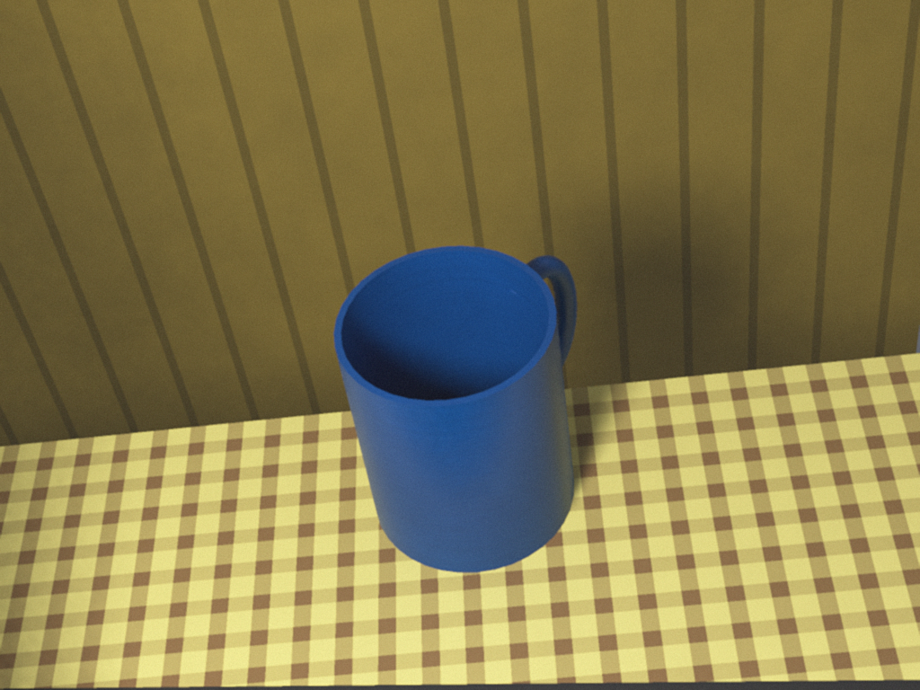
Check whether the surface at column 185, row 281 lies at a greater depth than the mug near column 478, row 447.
Yes.
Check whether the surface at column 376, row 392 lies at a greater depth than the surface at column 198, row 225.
No.
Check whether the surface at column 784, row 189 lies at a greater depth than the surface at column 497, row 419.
Yes.
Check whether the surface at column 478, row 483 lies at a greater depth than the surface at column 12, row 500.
No.
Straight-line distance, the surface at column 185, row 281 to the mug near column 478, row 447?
557 millimetres.
